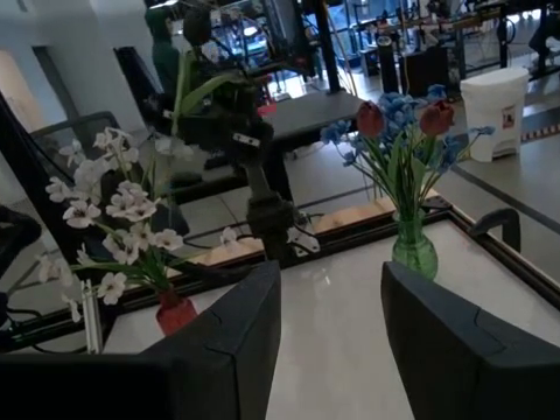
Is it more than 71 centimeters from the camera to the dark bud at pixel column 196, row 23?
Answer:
No
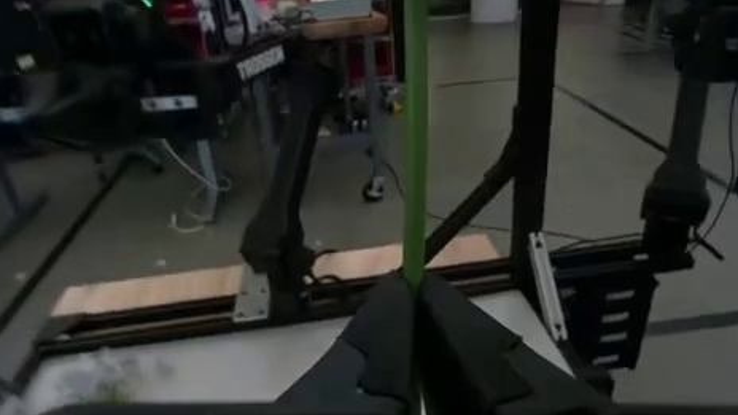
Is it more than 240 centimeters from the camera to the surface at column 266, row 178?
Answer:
Yes
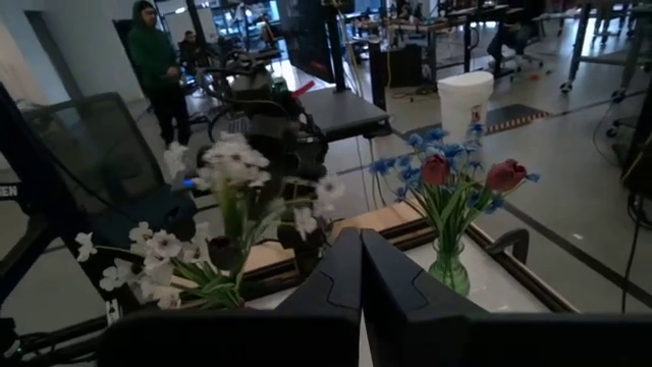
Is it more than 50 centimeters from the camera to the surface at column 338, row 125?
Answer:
Yes
